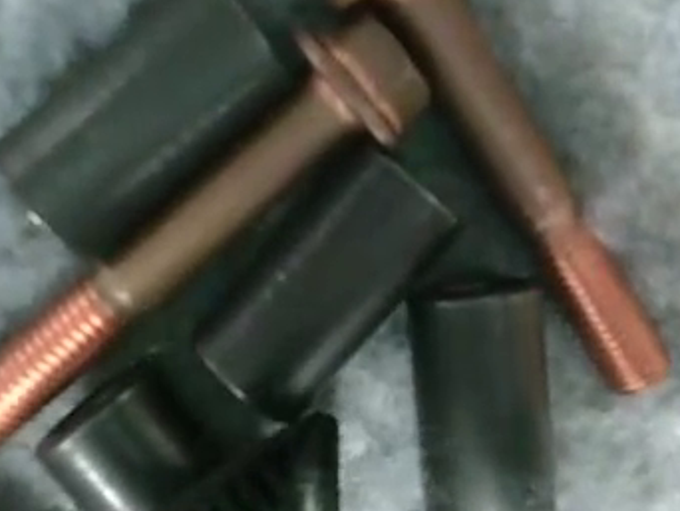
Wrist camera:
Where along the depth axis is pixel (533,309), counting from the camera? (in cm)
11.2
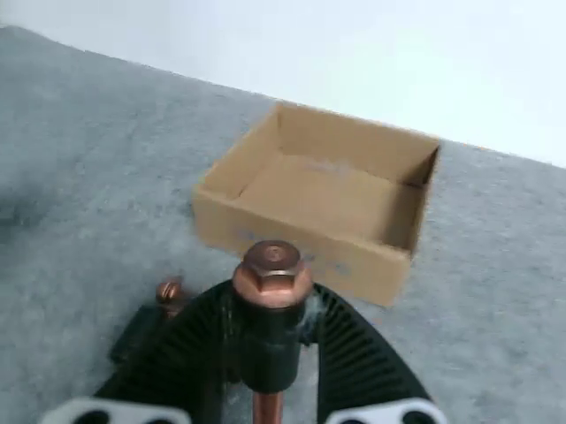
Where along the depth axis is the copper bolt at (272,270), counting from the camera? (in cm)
10.1
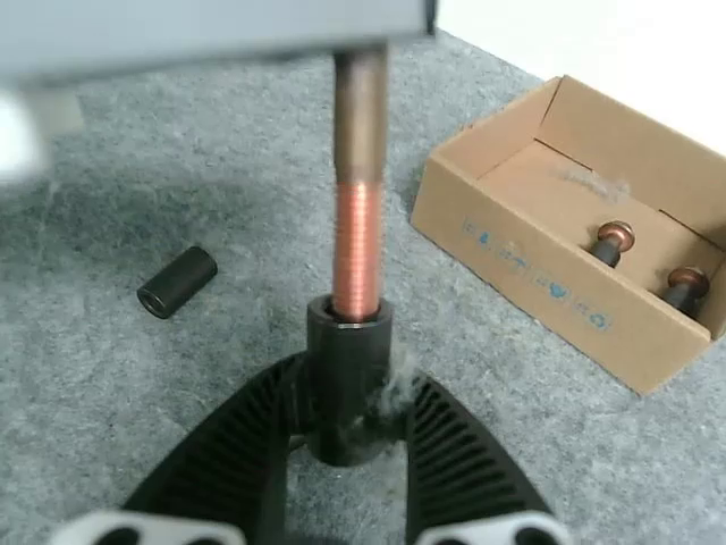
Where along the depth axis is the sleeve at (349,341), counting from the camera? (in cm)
9.9
